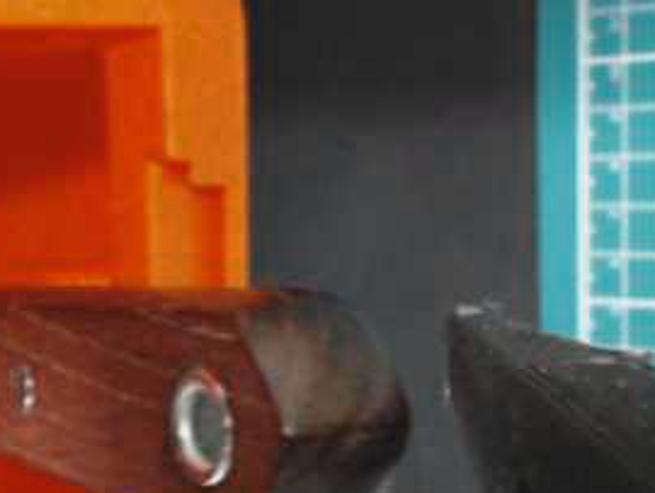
Of the two, the container rack at (171, 49) and the point at (457, 15), which one is farther back? Format: JSON
Answer: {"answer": "point at (457, 15)"}
closest to cam between the point at (561, 404) and the point at (66, 20)? Format: JSON
Answer: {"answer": "point at (561, 404)"}
What's the distance from my viewpoint to the point at (129, 275)? [millimetres] A rough figure will do. Format: JSON
Answer: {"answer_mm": 196}
Looking at this photo, what's the depth of the scraper at (171, 414)? [millimetres] A rough figure will do. Format: JSON
Answer: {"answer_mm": 155}
Verify: the point at (457, 125) has smaller depth from the camera than the point at (98, 394). Format: JSON
Answer: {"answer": false}
Estimate the real-world distance between the scraper at (171, 414) and the container rack at (171, 49). [millimetres] A rough figure will do. Format: JSON
Answer: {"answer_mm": 55}
depth of the point at (350, 319)
[millimetres] A rough figure will do. Format: JSON
Answer: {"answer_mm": 150}
